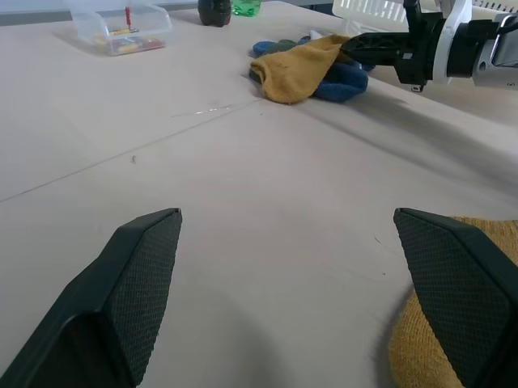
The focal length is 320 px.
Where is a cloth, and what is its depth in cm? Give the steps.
Pixel: (290, 72)
Opposite edges: (250, 71), (357, 67)
Size in the image = sqrt((357 - 250)**2 + (71 - 67)**2) = 107 px
Physical size ~ 12.4 cm
Depth = focal length * physical size / size in the image = 320 * 12.4 / 107 = 37.1 cm
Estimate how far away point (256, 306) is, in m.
0.146
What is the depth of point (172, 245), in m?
0.097
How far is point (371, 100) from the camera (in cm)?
36.4
